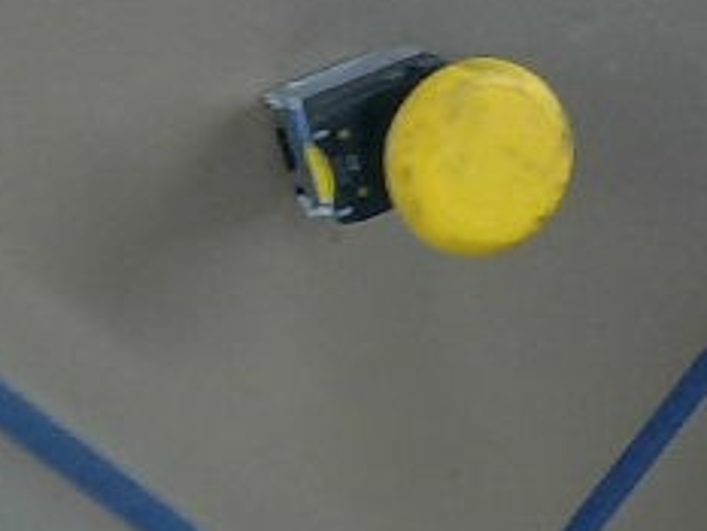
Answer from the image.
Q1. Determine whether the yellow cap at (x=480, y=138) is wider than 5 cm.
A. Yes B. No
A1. B. No

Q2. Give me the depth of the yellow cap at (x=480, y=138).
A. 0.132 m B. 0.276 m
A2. B. 0.276 m

